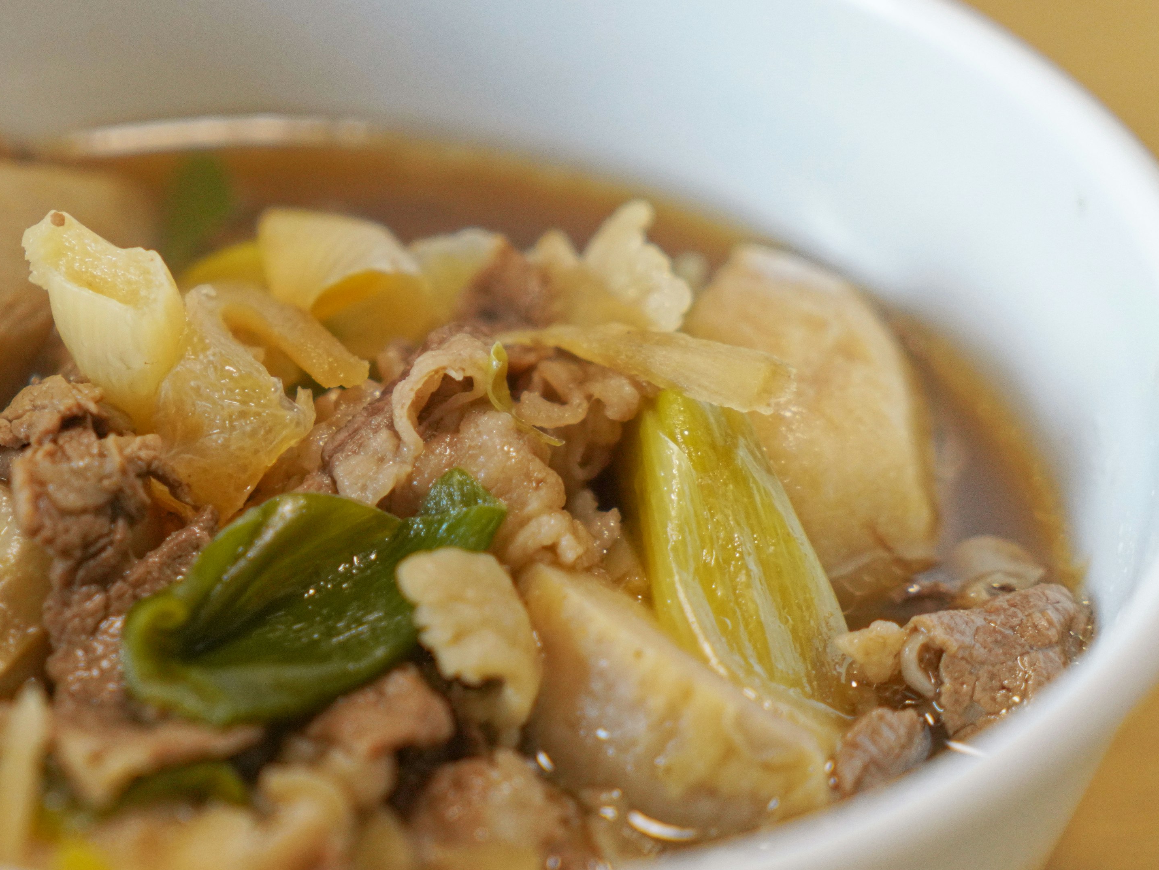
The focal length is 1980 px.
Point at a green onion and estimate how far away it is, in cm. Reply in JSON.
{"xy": [292, 605], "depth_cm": 17.1}
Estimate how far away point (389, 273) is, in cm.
22.0
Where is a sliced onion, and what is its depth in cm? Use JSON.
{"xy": [673, 361], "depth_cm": 19.6}
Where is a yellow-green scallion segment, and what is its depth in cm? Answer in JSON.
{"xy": [732, 556], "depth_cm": 19.0}
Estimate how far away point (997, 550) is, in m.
0.210
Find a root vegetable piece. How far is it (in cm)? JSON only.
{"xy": [835, 414], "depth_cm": 21.2}
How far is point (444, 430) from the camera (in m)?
0.189
